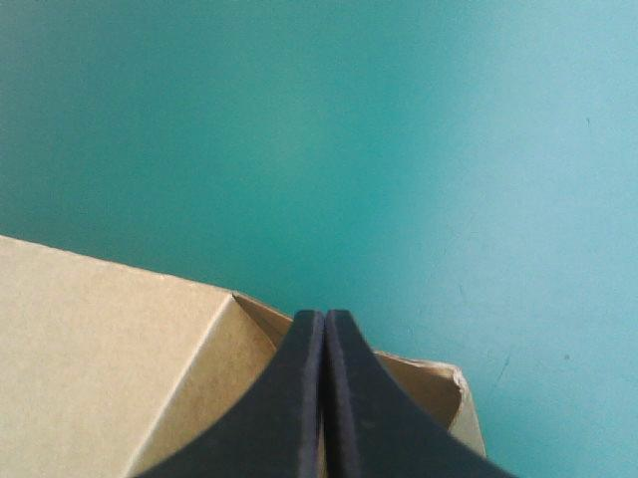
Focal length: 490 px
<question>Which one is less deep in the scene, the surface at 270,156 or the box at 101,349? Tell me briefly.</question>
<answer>The box at 101,349, I think.</answer>
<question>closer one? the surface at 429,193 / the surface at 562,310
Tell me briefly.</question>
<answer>the surface at 562,310</answer>
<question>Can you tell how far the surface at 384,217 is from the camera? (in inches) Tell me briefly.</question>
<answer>The surface at 384,217 sits about 15.7 inches away.</answer>
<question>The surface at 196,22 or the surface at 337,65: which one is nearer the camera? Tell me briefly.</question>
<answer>The surface at 337,65 is closer.</answer>
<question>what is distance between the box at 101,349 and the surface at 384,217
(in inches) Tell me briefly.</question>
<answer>Approximately 9.5 inches.</answer>
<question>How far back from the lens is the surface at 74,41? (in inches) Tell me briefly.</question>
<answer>The camera is 24.5 inches from the surface at 74,41.</answer>
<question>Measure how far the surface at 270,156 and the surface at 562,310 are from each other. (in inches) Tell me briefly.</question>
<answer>About 10.6 inches apart.</answer>
